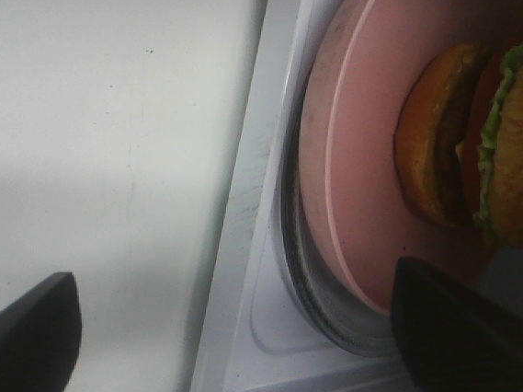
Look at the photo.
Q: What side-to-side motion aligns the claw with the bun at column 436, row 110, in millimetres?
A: From here, 110 mm to the right.
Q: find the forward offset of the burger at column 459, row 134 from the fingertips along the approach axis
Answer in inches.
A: 4.7 in.
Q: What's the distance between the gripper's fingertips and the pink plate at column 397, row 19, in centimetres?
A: Something like 19.3 cm.
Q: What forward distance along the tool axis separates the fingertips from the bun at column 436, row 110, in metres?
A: 0.133 m in the pointing direction.
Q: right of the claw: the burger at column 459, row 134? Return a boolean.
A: true
